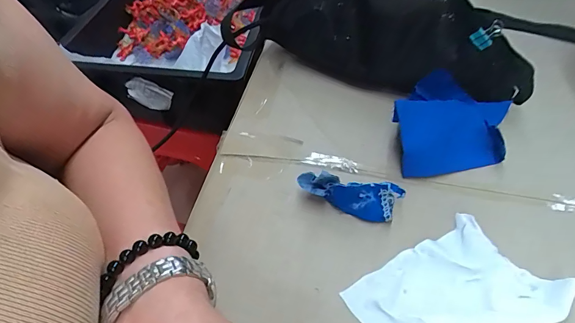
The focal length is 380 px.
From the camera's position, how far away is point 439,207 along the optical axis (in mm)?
311

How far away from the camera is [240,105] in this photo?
41.1 cm

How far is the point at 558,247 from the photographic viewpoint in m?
0.298

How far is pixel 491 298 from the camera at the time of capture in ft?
0.838

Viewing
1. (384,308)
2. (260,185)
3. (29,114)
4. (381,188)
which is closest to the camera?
(29,114)

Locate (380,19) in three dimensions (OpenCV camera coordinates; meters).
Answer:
(0.093, -0.142, 0.379)

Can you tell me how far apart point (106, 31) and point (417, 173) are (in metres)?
0.674

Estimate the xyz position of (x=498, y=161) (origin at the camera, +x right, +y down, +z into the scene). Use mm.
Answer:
(193, 0, 346)

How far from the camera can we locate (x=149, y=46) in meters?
0.703

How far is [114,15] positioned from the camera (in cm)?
73.0

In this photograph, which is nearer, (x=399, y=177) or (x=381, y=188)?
(x=381, y=188)

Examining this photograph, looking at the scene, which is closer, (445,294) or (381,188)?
(445,294)

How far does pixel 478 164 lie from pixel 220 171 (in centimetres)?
23.7

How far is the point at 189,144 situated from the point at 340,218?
50.1 cm

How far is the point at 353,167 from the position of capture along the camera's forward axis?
33.8 cm

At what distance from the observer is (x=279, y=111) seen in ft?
1.340

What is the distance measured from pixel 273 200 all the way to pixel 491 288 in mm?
171

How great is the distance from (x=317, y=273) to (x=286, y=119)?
0.174 m

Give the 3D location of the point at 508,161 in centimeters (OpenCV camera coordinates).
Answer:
(20.4, 0.0, 34.8)

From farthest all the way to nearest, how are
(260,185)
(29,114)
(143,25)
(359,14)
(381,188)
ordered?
(143,25) → (359,14) → (260,185) → (381,188) → (29,114)

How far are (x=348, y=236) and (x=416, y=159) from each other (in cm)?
9.4

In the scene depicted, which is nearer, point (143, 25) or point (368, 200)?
point (368, 200)

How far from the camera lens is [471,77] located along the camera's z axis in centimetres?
36.9
